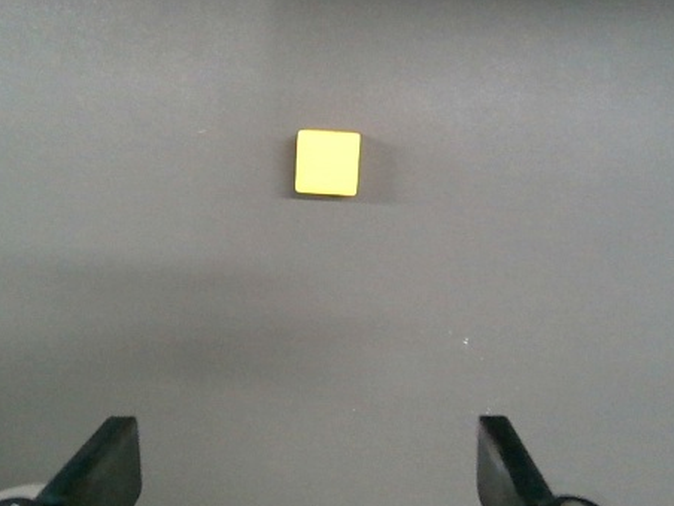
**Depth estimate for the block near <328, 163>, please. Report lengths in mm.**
About 472 millimetres.

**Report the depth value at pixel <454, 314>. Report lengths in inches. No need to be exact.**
Depth: 21 inches.

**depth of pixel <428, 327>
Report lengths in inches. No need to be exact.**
22 inches or so.

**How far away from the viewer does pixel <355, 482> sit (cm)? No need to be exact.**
That's 58 centimetres.

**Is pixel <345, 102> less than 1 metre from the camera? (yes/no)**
Yes

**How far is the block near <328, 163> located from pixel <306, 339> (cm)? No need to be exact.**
It comes to 18 centimetres.

